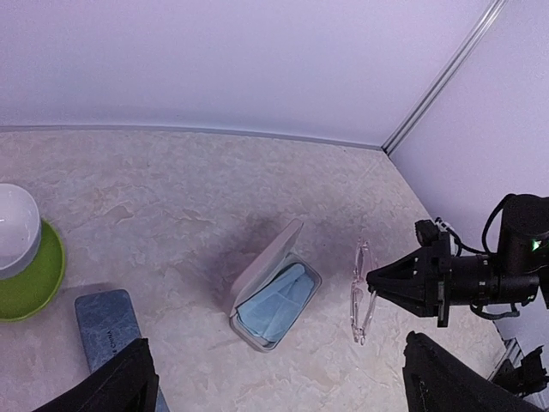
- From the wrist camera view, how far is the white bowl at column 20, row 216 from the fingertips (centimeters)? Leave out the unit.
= 37.0
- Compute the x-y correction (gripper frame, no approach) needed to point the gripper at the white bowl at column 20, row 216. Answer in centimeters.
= 31.6 left, 4.8 down
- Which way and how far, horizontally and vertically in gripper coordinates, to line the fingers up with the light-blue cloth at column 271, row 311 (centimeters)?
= 0.6 left, 21.7 down
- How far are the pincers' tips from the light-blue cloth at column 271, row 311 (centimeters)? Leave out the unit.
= 31.9
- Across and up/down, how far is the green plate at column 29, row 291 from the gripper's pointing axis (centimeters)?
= 29.4 left, 12.1 down
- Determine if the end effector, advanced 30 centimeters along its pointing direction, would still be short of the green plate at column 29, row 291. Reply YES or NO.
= NO
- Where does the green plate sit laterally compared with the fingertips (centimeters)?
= 29.4 left
